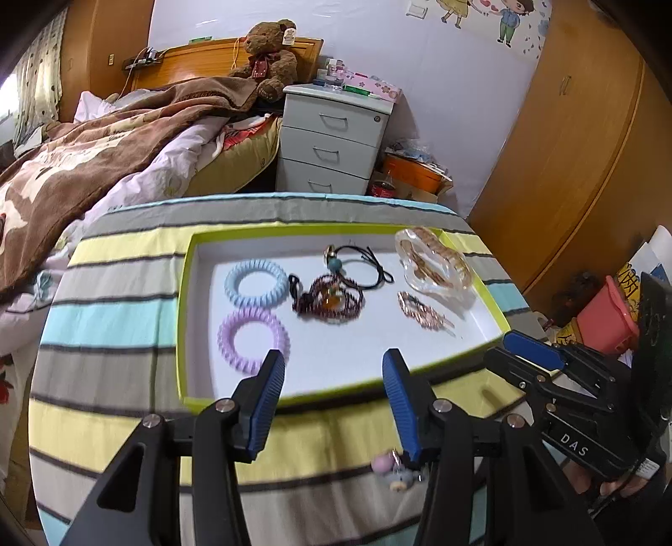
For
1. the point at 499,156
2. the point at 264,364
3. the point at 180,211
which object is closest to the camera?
the point at 264,364

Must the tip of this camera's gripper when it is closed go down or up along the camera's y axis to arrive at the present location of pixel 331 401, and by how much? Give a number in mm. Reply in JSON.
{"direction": "down", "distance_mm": 44}

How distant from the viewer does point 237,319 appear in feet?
0.61

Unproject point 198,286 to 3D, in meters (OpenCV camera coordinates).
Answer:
(-0.115, -0.002, 0.202)

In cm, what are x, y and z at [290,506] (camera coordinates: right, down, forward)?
(-2.6, 13.4, 11.6)

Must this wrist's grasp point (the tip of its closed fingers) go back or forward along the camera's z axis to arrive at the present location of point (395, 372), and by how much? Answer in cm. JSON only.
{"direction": "back", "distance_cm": 3.2}

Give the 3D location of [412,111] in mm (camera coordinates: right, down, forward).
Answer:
(404, -899, 1036)

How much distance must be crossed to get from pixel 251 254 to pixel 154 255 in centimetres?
10.5

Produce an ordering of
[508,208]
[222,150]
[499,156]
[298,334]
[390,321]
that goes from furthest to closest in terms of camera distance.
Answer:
[499,156], [508,208], [222,150], [390,321], [298,334]

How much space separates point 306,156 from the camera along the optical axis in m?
0.92

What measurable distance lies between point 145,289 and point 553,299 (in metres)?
1.01

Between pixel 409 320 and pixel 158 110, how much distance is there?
3.519 feet

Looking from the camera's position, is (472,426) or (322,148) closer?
(472,426)

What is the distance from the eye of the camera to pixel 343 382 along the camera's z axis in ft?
0.58

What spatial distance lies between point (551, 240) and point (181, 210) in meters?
0.90

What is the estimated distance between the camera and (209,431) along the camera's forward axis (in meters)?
0.07

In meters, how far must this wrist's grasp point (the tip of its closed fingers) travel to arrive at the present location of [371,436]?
0.08

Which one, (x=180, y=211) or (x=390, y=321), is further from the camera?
(x=180, y=211)

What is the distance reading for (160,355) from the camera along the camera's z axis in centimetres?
15.8

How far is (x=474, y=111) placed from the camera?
0.93 m

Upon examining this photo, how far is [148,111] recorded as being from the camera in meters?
0.62

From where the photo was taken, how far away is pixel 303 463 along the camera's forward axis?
0.14 m

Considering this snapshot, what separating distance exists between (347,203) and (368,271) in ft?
0.42

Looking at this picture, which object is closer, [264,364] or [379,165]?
[264,364]

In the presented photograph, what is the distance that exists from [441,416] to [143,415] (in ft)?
0.59

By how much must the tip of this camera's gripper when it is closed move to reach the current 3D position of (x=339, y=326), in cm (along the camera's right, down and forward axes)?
(0.6, -0.4, 7.8)

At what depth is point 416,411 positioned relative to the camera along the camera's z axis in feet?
0.25
